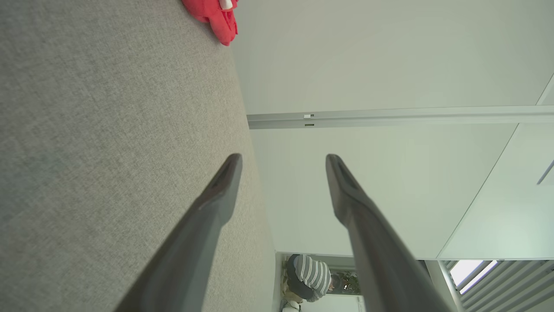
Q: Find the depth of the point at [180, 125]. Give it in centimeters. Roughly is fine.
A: Depth: 19 cm.
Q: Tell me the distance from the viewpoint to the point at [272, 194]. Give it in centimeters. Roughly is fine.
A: 95 cm from the camera.
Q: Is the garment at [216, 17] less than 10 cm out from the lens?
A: No
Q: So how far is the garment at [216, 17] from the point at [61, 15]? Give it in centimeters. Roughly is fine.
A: Close to 15 cm.
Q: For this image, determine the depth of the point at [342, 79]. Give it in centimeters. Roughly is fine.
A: It's roughly 61 cm from the lens.
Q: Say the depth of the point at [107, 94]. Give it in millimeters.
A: I'd estimate 124 mm.
